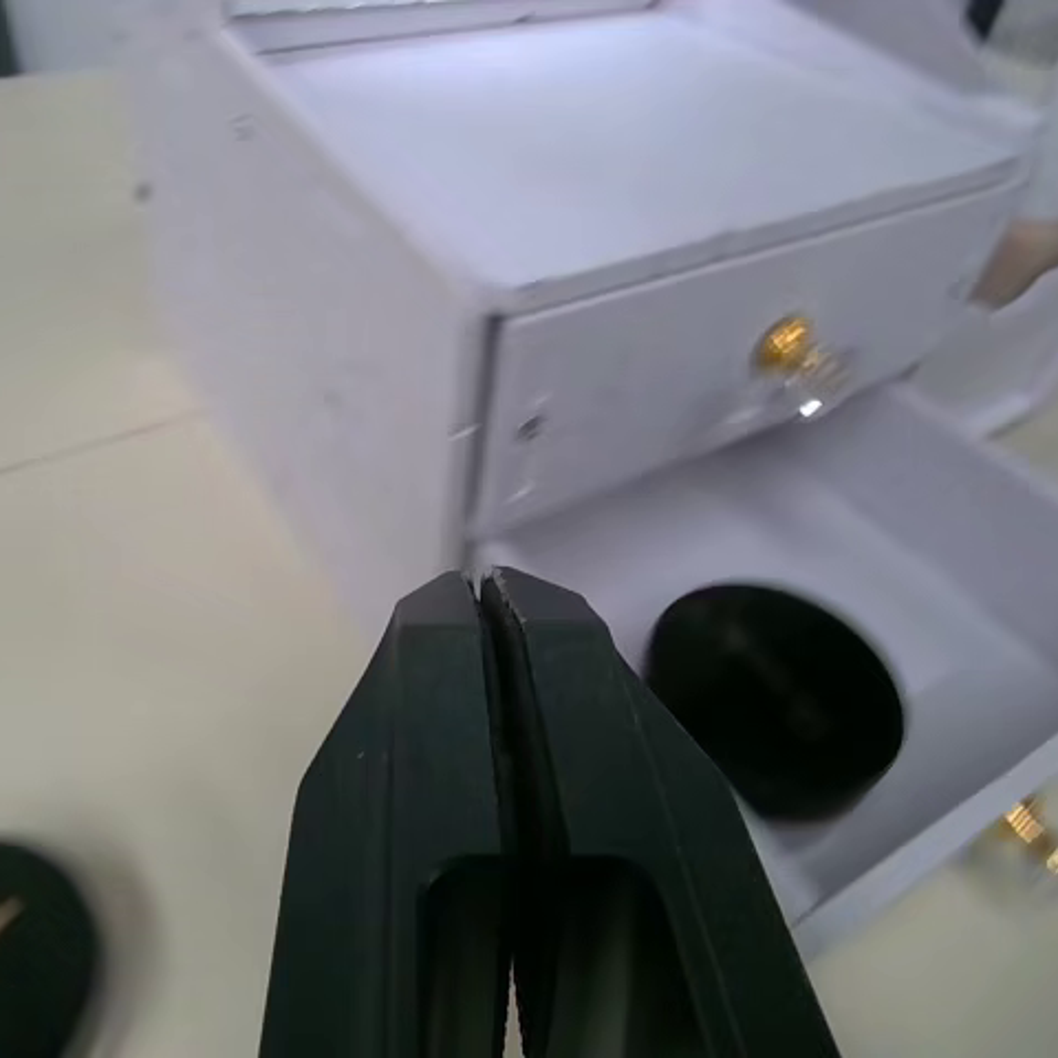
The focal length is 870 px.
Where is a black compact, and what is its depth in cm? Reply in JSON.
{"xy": [774, 684], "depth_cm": 17.9}
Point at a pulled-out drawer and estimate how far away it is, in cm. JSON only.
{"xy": [876, 512], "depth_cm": 25.9}
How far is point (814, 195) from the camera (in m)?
0.172
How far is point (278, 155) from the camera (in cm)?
18.3
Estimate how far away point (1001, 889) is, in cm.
18.6
